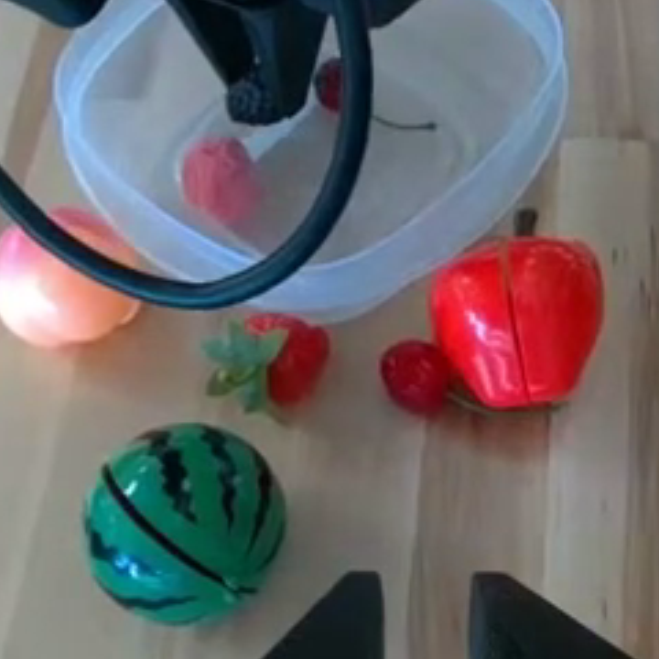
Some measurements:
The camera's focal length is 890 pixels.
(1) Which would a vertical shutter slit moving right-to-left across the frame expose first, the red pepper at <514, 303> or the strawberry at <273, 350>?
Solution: the red pepper
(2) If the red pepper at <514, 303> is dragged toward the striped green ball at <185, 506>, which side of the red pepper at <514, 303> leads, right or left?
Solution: left
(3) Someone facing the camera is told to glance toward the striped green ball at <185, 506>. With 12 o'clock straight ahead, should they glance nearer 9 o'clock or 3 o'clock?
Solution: 3 o'clock
